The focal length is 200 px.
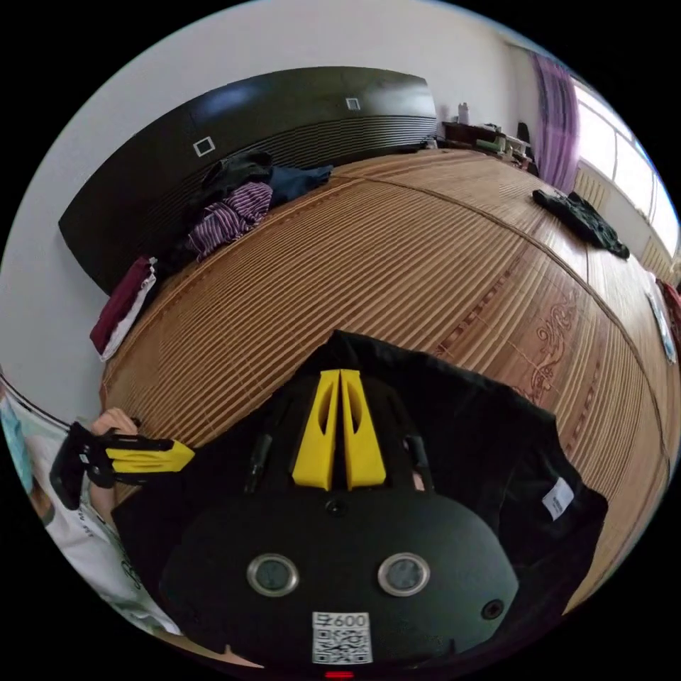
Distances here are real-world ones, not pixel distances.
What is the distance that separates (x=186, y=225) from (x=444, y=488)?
100.4 centimetres

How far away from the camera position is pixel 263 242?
1.492 ft

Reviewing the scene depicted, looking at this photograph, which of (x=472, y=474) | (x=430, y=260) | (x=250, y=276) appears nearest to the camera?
(x=472, y=474)

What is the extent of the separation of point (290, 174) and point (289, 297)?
2.406ft

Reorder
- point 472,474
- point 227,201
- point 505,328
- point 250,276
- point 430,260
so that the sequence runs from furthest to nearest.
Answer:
point 227,201, point 250,276, point 430,260, point 505,328, point 472,474

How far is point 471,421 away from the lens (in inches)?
6.93

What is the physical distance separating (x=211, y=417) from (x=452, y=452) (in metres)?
0.325

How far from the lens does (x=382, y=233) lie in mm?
367

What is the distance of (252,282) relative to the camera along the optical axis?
1.236ft

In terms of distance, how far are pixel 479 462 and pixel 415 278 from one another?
27.0cm

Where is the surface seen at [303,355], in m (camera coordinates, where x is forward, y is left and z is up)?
(0.272, 0.048, -0.010)

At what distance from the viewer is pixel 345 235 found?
0.386 m

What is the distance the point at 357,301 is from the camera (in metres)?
0.295

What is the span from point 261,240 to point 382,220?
315 mm

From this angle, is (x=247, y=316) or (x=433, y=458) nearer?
(x=433, y=458)

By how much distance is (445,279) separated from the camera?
0.280 metres

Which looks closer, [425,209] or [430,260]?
[430,260]

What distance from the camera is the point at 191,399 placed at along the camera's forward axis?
0.280 meters

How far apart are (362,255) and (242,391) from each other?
1.002 feet

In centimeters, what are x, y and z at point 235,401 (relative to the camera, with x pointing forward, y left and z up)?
(26.1, 15.0, -7.6)

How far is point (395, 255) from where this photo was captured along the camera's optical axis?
32.7 centimetres

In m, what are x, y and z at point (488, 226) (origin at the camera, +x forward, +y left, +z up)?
(0.326, -0.341, 0.277)

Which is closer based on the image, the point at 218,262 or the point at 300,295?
the point at 300,295
